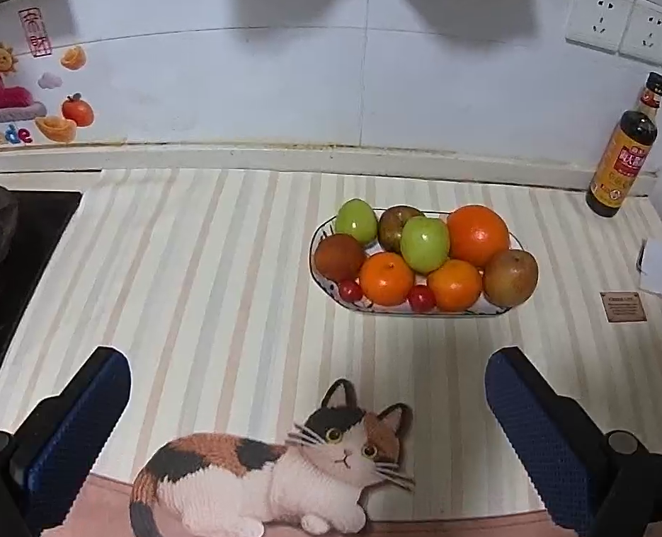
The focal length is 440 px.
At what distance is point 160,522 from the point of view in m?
0.345

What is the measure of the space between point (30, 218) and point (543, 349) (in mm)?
754

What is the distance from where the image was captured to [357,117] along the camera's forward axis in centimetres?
57.0

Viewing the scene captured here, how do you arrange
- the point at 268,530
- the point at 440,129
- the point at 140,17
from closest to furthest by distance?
the point at 268,530 < the point at 140,17 < the point at 440,129

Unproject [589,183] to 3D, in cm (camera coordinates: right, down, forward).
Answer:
(43.1, -12.9, 61.9)

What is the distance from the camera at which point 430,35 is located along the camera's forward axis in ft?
1.516

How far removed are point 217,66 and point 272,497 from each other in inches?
20.04

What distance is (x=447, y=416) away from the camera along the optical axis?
0.422 metres

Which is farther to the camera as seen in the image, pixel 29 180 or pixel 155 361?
pixel 29 180

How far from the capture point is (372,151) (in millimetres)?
608

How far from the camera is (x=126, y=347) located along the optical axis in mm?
457

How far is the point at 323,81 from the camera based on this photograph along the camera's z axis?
1.724ft

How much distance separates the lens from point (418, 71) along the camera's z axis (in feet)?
1.661

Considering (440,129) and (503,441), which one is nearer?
(503,441)

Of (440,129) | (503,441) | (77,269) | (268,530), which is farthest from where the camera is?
(440,129)

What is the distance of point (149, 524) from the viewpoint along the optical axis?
34.2cm

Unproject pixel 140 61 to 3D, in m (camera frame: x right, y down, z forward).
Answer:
(-0.256, -0.275, 0.495)

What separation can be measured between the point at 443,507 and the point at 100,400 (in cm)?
37.6

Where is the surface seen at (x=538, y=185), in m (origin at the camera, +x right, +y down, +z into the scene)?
(0.334, -0.126, 0.631)

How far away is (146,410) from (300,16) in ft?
1.574

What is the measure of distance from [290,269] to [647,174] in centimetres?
63.4

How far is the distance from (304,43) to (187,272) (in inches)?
12.64
